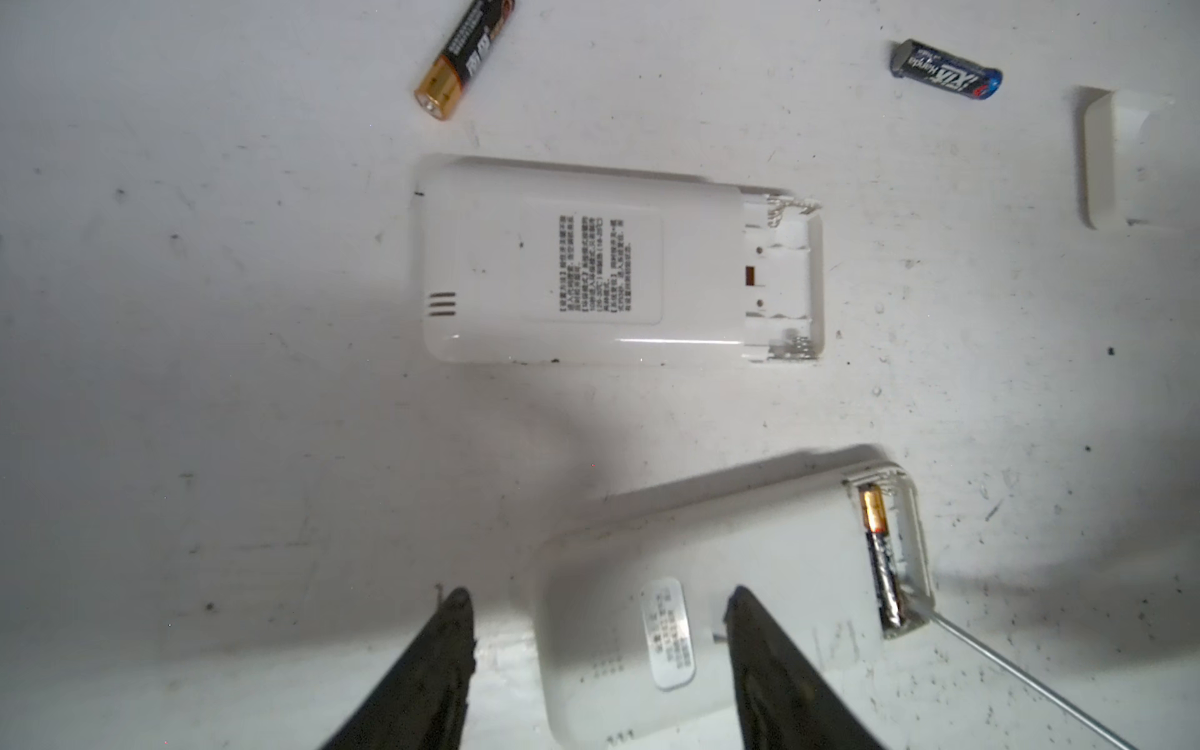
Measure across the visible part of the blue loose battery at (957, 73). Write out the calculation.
True size ~ 4.4 cm
Edges: (891, 54), (1000, 86)
Apparent size = sqrt((1000 - 891)**2 + (86 - 54)**2) = 114 px
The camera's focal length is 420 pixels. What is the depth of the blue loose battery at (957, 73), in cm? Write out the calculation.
Depth = focal length * true size / apparent size = 420 * 4.4 / 114 = 16.2 cm
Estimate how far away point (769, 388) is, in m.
0.15
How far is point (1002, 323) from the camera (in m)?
0.17
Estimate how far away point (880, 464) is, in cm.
15.1
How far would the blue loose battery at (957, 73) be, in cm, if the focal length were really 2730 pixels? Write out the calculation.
Depth = focal length * true size / apparent size = 2730 * 4.4 / 114 = 105.4 cm
